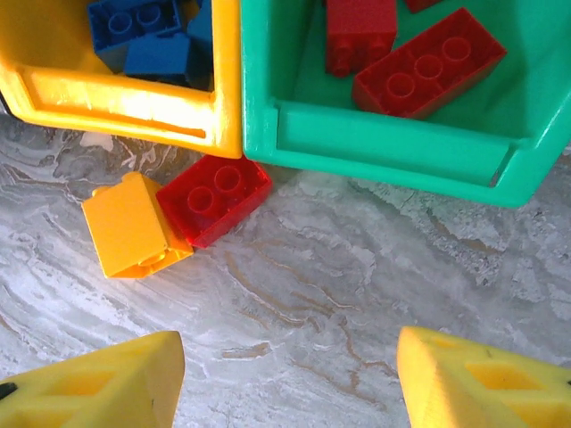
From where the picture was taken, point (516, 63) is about 0.14 m away.
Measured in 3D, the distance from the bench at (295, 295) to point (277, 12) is 0.12 m.
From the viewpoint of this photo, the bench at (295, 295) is 0.17 m away.
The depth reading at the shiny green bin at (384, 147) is 0.14 m.
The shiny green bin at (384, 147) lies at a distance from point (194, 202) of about 0.09 m.
